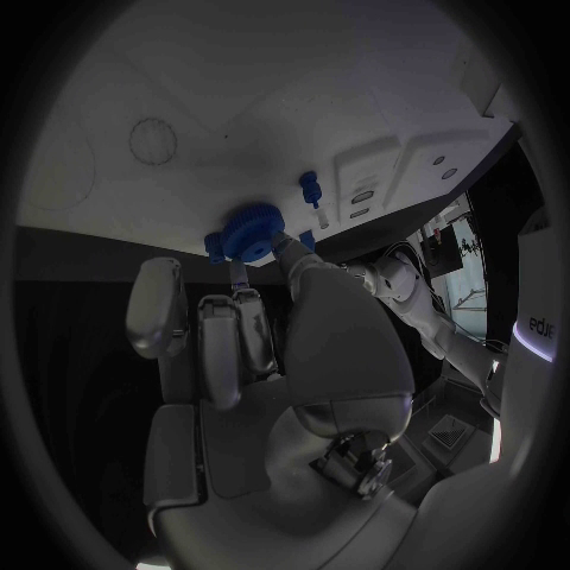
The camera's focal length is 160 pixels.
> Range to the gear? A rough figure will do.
13 centimeters.
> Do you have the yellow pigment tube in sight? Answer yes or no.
No.
